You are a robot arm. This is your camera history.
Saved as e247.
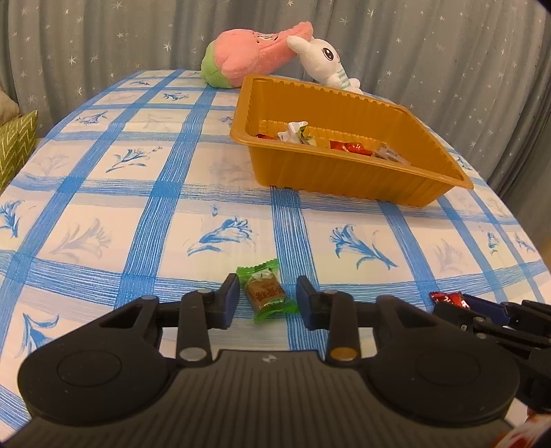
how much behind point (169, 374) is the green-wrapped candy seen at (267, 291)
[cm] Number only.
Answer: 10.4
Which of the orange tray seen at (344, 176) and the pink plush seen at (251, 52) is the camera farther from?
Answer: pink plush
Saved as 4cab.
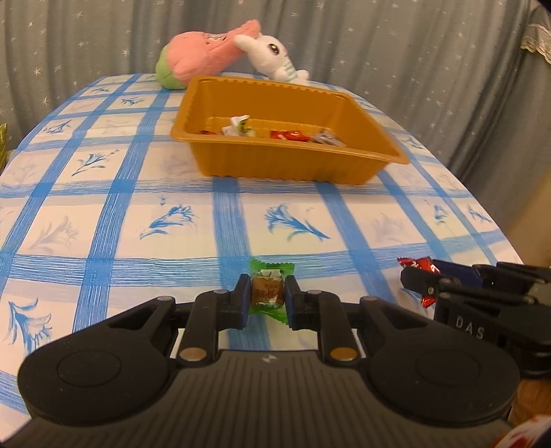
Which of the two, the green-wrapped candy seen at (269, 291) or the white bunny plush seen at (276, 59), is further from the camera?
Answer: white bunny plush
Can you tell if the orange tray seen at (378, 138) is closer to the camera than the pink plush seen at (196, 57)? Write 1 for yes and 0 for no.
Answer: 1
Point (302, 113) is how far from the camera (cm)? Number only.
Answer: 41.0
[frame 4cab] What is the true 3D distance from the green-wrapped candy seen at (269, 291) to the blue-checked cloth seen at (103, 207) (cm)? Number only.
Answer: 18.9
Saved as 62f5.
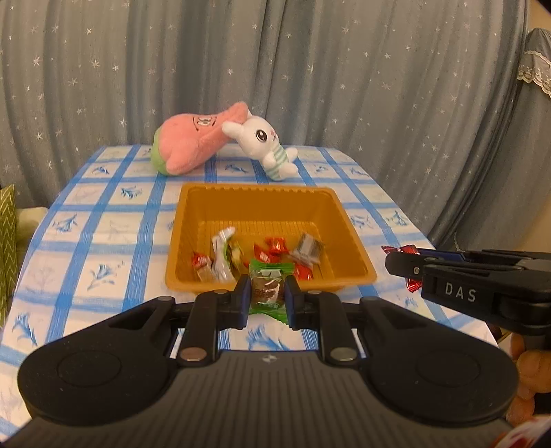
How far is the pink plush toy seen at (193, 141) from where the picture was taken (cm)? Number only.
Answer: 51.0
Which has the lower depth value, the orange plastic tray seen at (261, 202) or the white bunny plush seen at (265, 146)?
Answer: orange plastic tray
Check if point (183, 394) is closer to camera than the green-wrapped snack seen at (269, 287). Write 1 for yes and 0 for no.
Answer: 1
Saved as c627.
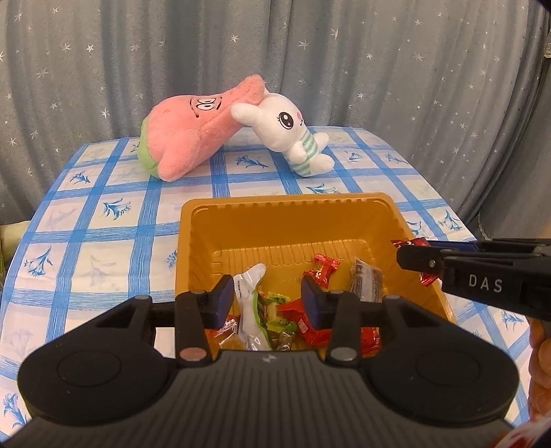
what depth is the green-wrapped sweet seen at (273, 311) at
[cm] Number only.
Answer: 24.9
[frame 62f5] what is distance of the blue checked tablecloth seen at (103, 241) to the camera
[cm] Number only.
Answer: 37.5
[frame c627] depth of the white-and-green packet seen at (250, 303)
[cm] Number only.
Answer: 25.1
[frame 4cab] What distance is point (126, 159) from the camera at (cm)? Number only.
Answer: 28.2
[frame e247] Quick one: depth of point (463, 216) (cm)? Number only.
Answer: 28.6
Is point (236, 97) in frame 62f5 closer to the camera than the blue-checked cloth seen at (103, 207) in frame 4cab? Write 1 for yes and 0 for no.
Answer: 0
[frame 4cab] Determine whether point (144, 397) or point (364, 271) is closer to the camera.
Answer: point (144, 397)
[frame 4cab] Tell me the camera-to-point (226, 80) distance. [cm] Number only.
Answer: 35.9
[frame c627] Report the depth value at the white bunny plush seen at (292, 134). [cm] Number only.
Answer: 38.8
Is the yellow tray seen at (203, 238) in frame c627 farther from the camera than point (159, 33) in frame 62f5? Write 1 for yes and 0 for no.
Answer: 0
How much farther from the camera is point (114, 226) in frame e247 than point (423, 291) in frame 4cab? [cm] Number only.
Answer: 3.1
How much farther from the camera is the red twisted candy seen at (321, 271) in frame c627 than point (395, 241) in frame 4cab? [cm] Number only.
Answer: 4.2
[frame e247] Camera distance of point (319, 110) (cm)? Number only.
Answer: 36.2
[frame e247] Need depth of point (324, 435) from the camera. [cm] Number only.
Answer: 3.5
